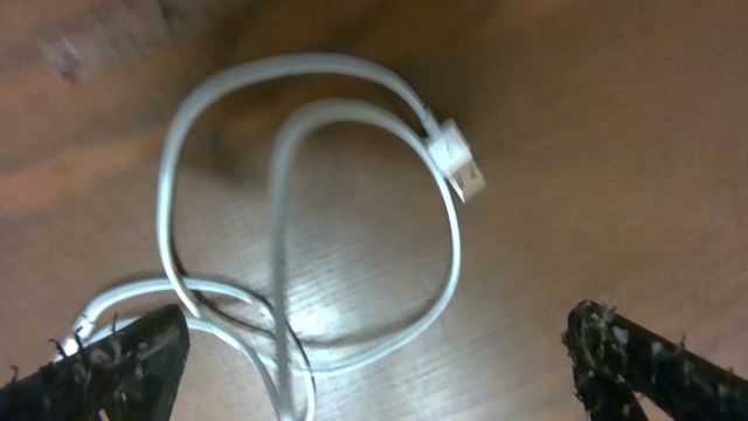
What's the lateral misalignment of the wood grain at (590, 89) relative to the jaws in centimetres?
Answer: From here, 8.2cm to the right.
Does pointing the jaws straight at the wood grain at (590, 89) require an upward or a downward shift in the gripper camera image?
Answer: The answer is up.
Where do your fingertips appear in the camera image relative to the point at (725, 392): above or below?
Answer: In the camera image, the fingertips are above the point at (725, 392).
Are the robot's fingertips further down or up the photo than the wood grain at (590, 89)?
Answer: The robot's fingertips are further down in the photo.
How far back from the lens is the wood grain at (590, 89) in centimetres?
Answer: The camera is 14.2cm from the wood grain at (590, 89).
